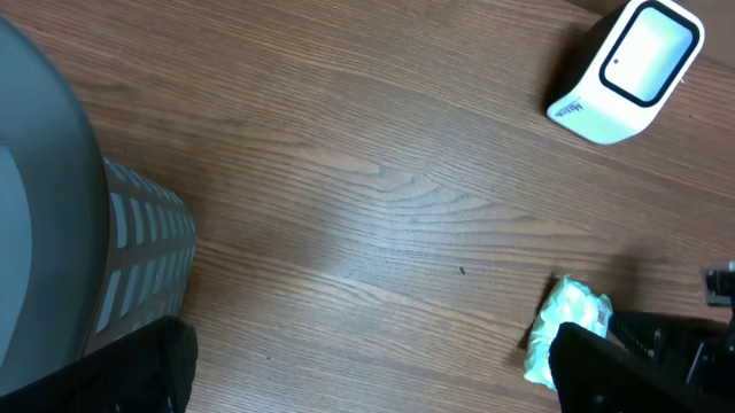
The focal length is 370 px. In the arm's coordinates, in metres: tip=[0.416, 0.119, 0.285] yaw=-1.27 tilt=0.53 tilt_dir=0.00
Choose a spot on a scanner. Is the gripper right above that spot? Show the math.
Scanner: at (631, 67)
Where the gripper would land: (320, 253)
Offset right in the picture ~ 0.295 m
Offset up in the picture ~ 0.186 m
Picture right, in the arm's axes = (cos(yaw), sin(yaw)) = (cos(-1.27), sin(-1.27)) = (0.296, -0.955)
Picture up, in the arm's axes = (-sin(yaw), cos(yaw)) = (0.955, 0.296)
Move = offset right * picture right + offset up * picture up = 0.295 * (0.296, -0.955) + 0.186 * (0.955, 0.296) = (0.265, -0.227) m
New position = tip + move = (0.416, 0.119) + (0.265, -0.227) = (0.681, -0.108) m
Length of the move = sqrt(0.265**2 + (-0.227)**2) = 0.349 m
Lined up (within 0.02 m)? 0.349 >= 0.02, so no
